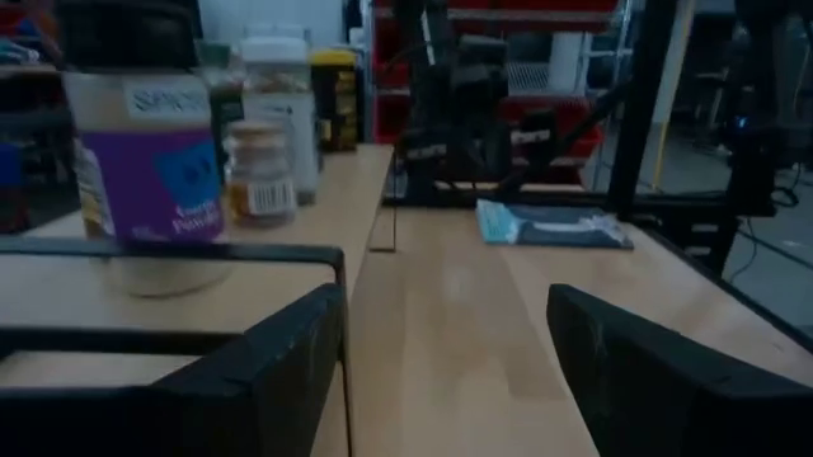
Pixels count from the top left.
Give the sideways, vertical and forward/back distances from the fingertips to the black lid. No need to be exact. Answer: 11 centimeters left, 7 centimeters up, 6 centimeters forward
